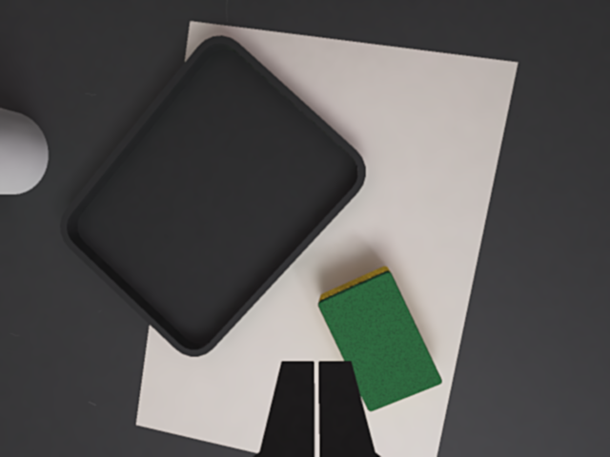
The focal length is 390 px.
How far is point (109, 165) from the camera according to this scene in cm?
31.7

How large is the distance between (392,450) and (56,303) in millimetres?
319

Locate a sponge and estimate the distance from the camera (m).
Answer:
(378, 339), 0.291 m

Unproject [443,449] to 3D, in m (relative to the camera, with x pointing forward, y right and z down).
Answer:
(0.320, 0.114, 0.182)

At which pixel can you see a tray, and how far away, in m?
(211, 196), 0.323 m

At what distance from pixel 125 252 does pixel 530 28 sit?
368 mm

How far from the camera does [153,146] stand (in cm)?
32.6

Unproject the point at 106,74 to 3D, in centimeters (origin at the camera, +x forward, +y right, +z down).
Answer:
(32.9, -16.8, -13.0)

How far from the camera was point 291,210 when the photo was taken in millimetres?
317

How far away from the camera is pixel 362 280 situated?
0.976 ft

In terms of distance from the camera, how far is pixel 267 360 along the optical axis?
0.331 metres

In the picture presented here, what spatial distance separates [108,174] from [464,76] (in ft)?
0.973

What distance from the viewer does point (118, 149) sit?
1.036 feet

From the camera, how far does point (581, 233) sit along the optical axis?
297 millimetres

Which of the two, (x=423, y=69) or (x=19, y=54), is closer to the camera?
(x=423, y=69)

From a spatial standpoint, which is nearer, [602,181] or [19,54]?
[602,181]

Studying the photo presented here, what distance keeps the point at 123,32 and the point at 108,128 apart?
0.080m

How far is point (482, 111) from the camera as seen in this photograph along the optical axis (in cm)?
29.9
